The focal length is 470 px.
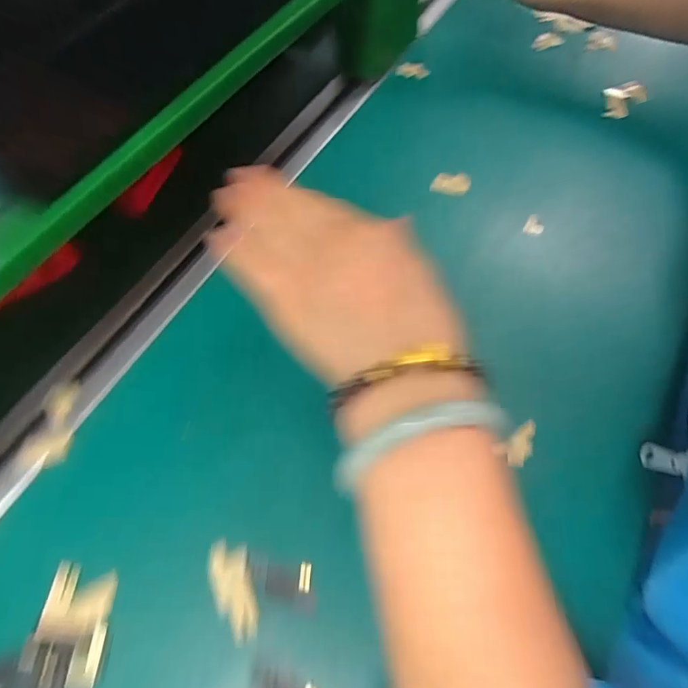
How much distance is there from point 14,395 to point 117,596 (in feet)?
0.641

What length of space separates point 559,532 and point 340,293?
21.8 centimetres

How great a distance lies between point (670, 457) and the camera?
0.777 feet

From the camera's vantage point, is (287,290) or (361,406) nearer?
(361,406)

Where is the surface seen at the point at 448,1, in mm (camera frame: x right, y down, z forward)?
(112, -365, 482)

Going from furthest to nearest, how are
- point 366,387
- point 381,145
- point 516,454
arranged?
point 381,145, point 516,454, point 366,387

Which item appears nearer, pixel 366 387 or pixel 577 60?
pixel 366 387

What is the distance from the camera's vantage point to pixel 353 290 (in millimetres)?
204

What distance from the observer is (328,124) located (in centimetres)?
39.9

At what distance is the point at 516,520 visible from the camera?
177mm

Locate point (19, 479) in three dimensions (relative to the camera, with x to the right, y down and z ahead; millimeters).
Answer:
(-179, 74, 271)

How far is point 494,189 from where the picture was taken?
424 millimetres

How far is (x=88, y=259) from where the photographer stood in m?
0.348

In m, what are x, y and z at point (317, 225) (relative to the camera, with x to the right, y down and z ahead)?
(-0.013, -0.060, 0.236)

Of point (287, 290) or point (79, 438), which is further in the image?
point (79, 438)

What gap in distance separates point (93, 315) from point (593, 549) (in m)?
0.385

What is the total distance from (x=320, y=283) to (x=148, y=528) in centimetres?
16.6

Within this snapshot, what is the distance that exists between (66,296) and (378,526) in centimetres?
29.1

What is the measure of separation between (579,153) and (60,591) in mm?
492

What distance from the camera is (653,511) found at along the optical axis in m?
0.286

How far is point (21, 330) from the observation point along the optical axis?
35.2cm

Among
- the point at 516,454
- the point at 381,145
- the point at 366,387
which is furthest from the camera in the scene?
the point at 381,145

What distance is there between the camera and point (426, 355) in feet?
0.573
